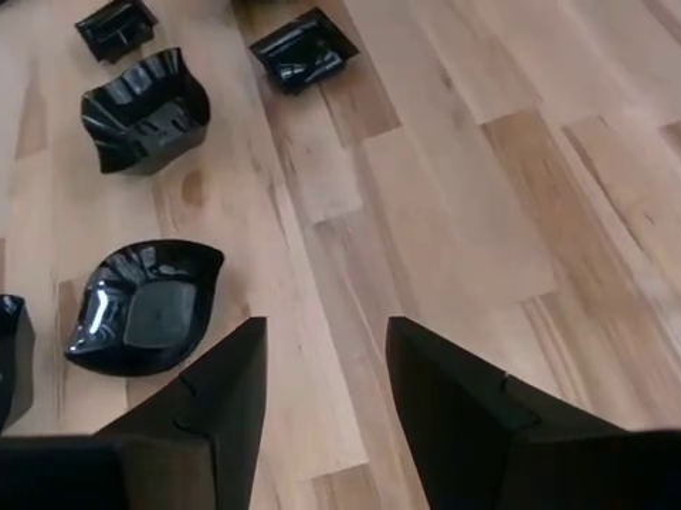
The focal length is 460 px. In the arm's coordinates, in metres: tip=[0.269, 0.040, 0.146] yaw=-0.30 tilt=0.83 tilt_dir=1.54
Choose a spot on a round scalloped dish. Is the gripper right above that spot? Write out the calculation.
Round scalloped dish: at (142, 306)
Where the gripper would land: (391, 407)
Offset right in the image: about -0.144 m
Offset up in the image: about 0.061 m
Image right, in the arm's axes = (cos(yaw), sin(yaw)) = (cos(-0.30), sin(-0.30)) = (0.955, -0.296)
Image up, in the arm's axes = (-sin(yaw), cos(yaw)) = (0.296, 0.955)
Move = offset right * image right + offset up * image up = -0.144 * (0.955, -0.296) + 0.061 * (0.296, 0.955) = (-0.119, 0.101) m
Goal = tip + move = (0.269, 0.040) + (-0.119, 0.101) = (0.150, 0.141) m
Distance to move = sqrt((-0.119)^2 + 0.101^2) = 0.156 m
Lined up (within 0.02 m)? 0.156 >= 0.02, so no
